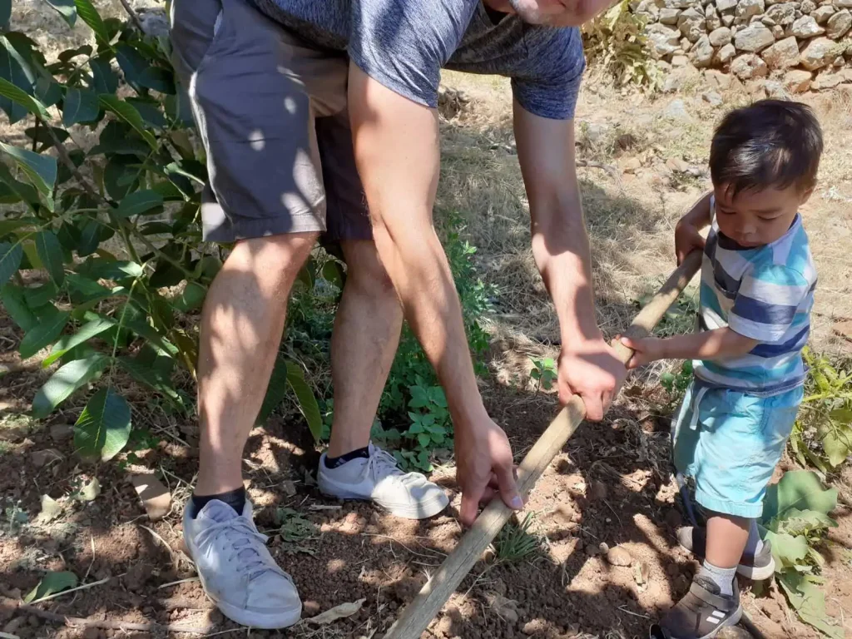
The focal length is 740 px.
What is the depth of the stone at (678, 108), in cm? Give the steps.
Edge pixels: (663, 116), (690, 116)
Physical size ≈ 23.4 cm
Apparent size = 690 - 663 = 27 px
Depth = focal length * physical size / apparent size = 740 * 23.4 / 27 = 641.3 cm
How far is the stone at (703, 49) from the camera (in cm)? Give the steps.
Edge pixels: (703, 34), (703, 67)
Physical size ≈ 31.2 cm
Apparent size = 67 - 34 = 33 px
Depth = focal length * physical size / apparent size = 740 * 31.2 / 33 = 699.6 cm
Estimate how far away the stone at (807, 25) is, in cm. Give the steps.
Edge pixels: (790, 28), (824, 28)
Physical size ≈ 30.9 cm
Apparent size = 824 - 790 = 34 px
Depth = focal length * physical size / apparent size = 740 * 30.9 / 34 = 672.5 cm
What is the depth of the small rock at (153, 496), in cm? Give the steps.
Edge pixels: (138, 473), (161, 518)
Physical size ≈ 13.8 cm
Apparent size = sqrt((161 - 138)^2 + (518 - 473)^2) = 51 px
Depth = focal length * physical size / apparent size = 740 * 13.8 / 51 = 200.2 cm
